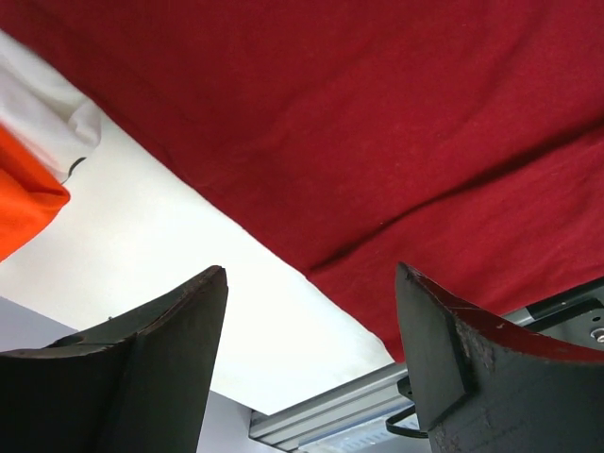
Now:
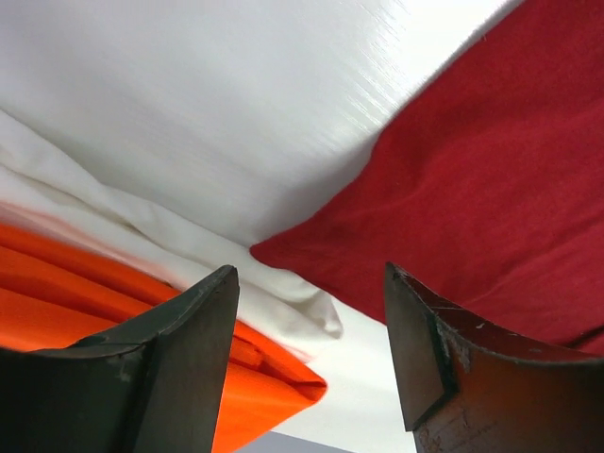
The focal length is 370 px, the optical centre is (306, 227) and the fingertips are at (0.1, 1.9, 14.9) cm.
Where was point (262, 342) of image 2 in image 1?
out of view
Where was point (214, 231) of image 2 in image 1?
out of view
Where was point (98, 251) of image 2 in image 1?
out of view
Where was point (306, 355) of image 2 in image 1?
[48, 156]
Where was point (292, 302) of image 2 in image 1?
[45, 98]
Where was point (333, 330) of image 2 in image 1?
[84, 136]
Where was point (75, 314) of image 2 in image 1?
out of view
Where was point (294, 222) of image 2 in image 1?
out of view
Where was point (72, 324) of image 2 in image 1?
out of view
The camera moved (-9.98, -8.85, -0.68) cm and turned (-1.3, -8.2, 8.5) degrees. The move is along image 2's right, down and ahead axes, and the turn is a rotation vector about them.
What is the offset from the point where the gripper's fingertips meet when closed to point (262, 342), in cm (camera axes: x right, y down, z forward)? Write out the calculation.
In image 1: out of view, so can't triangulate
Depth ≈ 18.4 cm
Right of the camera = (x - centre x) * depth / focal length = (262 - 306) * 18.4 / 370 = -2.2 cm
Down from the camera = (y - centre y) * depth / focal length = (342 - 227) * 18.4 / 370 = 5.7 cm
Offset = (right, down, depth) - fingertips = (-2.2, 5.7, 18.4) - (0.1, 1.9, 14.9) = (-2.3, 3.8, 3.5) cm
Between the fingers? no
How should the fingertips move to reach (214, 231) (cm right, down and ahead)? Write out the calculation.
In image 1: out of view, so can't triangulate
Depth ≈ 18.0 cm
Right of the camera = (x - centre x) * depth / focal length = (214 - 306) * 18.0 / 370 = -4.5 cm
Down from the camera = (y - centre y) * depth / focal length = (231 - 227) * 18.0 / 370 = 0.2 cm
Offset = (right, down, depth) - fingertips = (-4.5, 0.2, 18.0) - (0.1, 1.9, 14.9) = (-4.6, -1.7, 3.1) cm
Between the fingers? no
